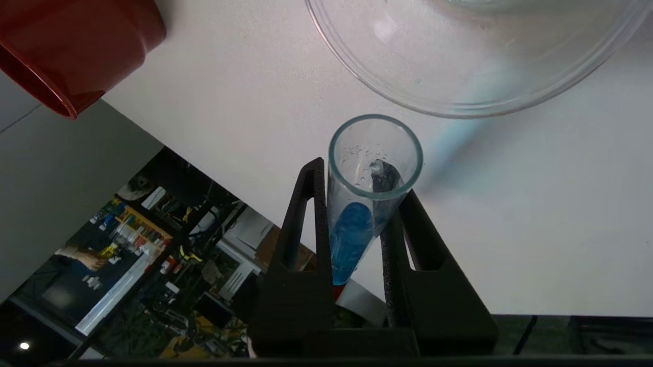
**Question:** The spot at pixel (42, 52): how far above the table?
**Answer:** ~80 mm

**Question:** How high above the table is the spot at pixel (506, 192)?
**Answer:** ~0 mm

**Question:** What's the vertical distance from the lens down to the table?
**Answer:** ~129 mm

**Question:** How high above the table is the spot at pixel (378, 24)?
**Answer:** ~17 mm

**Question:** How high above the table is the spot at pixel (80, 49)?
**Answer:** ~64 mm

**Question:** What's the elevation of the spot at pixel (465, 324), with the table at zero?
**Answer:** ~106 mm

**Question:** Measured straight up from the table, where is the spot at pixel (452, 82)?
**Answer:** ~25 mm

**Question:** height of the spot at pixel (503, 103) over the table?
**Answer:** ~37 mm

